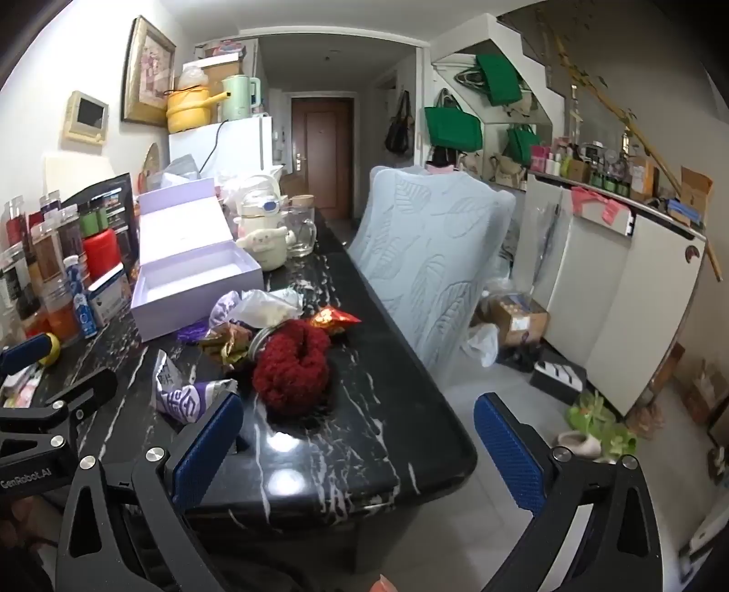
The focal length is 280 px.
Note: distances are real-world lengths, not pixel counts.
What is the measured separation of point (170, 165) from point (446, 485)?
1032 mm

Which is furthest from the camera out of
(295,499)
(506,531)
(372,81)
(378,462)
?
(372,81)

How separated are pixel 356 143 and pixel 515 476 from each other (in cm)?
428.0

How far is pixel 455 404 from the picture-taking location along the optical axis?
116.4cm

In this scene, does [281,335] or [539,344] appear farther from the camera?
[539,344]

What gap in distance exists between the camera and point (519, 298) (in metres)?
1.512

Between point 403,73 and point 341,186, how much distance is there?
220.2cm

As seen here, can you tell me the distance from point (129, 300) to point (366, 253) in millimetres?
592

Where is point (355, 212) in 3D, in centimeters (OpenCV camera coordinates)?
(-5.1, -147.5, 404.5)

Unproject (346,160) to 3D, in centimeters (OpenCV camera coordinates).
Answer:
(-17.0, -220.8, 371.6)

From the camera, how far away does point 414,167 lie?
962mm

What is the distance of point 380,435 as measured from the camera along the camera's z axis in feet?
0.769

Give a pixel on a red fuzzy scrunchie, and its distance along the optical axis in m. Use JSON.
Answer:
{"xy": [291, 373], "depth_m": 0.234}

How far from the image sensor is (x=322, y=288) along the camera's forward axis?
1.605 feet

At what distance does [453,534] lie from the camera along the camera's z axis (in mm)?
650

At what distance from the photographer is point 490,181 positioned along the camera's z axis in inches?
81.74

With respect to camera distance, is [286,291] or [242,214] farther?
[242,214]

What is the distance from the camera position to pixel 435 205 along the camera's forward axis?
1.809 feet
